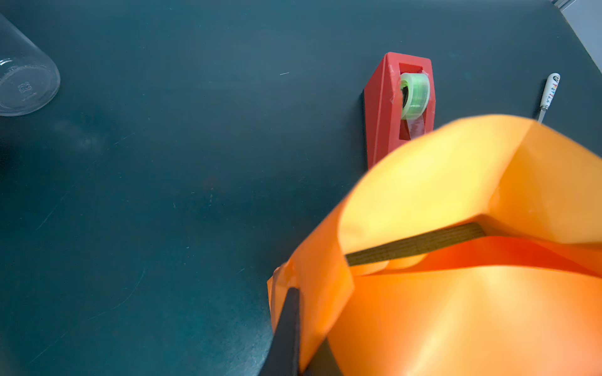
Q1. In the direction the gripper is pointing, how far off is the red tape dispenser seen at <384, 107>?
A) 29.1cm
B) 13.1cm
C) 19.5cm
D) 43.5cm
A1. C) 19.5cm

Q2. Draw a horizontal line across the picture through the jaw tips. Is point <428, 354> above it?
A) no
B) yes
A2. A) no

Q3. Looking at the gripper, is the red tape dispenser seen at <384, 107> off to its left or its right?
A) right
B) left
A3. A) right

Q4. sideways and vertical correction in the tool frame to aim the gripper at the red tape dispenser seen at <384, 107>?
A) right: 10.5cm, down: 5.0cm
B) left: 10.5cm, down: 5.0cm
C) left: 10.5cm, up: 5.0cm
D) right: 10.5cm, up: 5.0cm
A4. D) right: 10.5cm, up: 5.0cm

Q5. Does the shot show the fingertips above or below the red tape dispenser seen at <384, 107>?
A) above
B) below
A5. B) below

